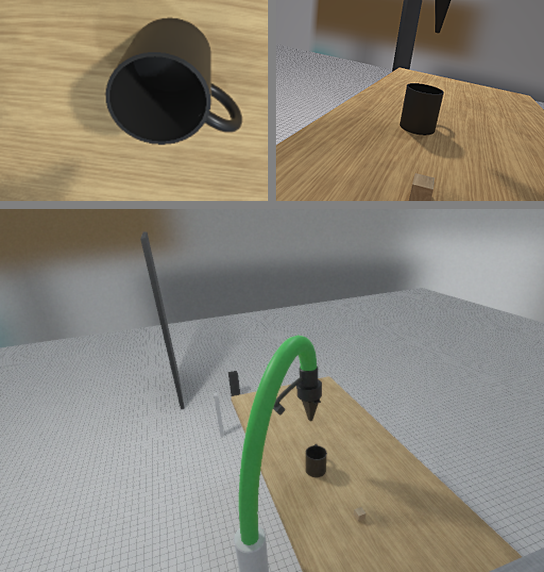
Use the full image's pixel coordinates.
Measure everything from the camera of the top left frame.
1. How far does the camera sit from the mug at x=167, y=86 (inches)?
around 11.9 inches
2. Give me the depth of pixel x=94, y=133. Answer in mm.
around 354 millimeters
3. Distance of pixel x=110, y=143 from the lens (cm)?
around 35.6 centimeters
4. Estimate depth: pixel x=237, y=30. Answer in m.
around 0.266 meters
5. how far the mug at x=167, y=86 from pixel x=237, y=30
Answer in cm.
around 8.2 centimeters
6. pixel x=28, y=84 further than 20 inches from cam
no
